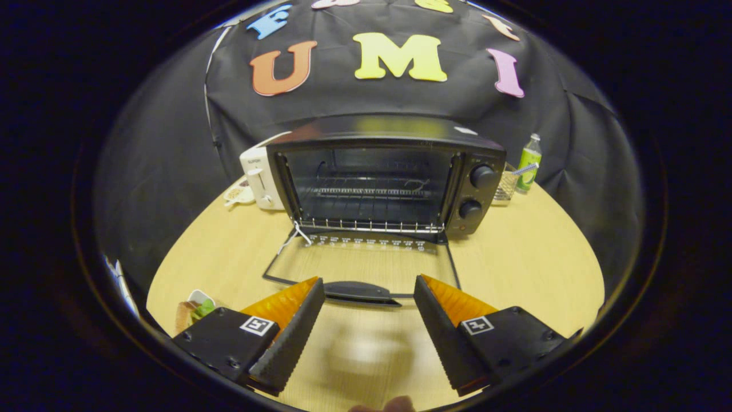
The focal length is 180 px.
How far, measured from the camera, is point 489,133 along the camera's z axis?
0.587m

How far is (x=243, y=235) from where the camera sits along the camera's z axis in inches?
12.54

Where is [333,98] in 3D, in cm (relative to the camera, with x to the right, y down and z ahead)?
(-14.2, -47.1, 55.8)

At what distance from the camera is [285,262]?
269mm

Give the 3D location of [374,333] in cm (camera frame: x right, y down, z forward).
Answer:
(0.4, 17.6, 17.5)

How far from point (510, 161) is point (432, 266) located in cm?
76.3

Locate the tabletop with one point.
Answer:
[229, 252]

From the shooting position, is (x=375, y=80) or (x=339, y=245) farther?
(x=375, y=80)

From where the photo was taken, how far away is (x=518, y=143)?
58.2cm

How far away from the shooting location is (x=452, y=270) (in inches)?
9.72

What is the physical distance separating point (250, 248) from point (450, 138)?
39.8 centimetres

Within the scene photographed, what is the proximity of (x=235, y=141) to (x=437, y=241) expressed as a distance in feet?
2.970

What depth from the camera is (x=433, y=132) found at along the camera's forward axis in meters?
0.235

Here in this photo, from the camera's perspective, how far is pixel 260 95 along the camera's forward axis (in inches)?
20.06

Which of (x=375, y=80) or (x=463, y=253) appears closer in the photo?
(x=463, y=253)

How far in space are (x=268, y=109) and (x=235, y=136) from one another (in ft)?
0.730

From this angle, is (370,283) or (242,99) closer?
(370,283)

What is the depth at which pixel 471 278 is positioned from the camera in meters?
0.236
